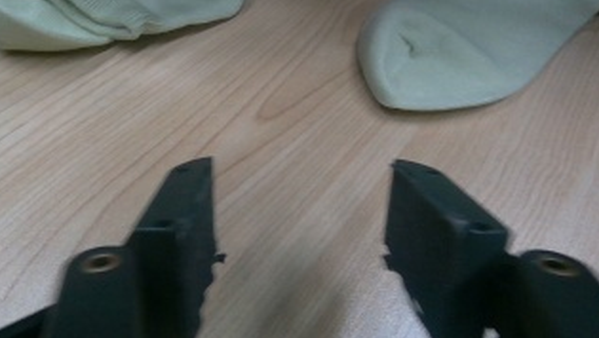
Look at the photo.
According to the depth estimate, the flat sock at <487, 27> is 0.202 meters from the camera.
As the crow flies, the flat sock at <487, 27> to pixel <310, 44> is 0.087 meters.
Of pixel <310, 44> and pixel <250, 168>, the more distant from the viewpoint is pixel <310, 44>.
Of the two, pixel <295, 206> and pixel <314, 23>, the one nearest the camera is pixel <295, 206>.
